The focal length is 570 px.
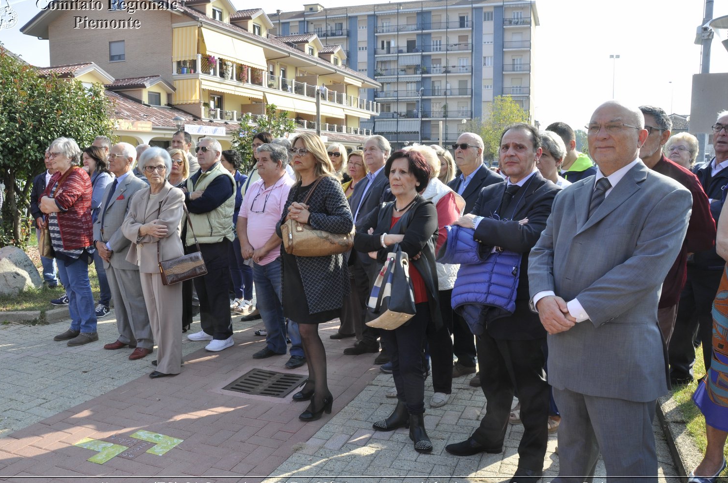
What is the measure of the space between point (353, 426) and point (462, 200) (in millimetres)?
2017

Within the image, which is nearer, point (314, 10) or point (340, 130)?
point (340, 130)

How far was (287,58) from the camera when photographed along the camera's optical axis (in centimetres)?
4186

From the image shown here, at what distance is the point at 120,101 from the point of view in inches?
1105

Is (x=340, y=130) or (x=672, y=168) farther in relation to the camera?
(x=340, y=130)

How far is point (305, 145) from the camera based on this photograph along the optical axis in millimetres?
4577

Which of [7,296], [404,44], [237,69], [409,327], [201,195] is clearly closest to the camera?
[409,327]

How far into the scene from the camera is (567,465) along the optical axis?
9.64ft

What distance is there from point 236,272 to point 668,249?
664cm

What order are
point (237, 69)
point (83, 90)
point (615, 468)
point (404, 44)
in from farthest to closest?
point (404, 44), point (237, 69), point (83, 90), point (615, 468)

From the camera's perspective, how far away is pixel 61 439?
4243 millimetres

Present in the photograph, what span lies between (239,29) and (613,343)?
119ft

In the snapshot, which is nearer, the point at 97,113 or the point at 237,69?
the point at 97,113

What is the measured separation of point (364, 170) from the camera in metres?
7.30

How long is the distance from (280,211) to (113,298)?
7.48 feet

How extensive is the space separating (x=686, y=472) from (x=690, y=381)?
1.75m

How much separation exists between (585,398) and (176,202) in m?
4.26

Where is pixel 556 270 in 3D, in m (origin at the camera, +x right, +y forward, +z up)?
(0.97, 2.87, -0.15)

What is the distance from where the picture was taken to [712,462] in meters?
3.38

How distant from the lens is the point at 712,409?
3.33 metres

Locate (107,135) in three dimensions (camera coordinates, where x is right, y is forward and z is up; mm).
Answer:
(-6161, 13635, 2560)

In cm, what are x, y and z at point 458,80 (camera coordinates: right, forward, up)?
(1216, 7335, 2083)

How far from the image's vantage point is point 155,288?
218 inches
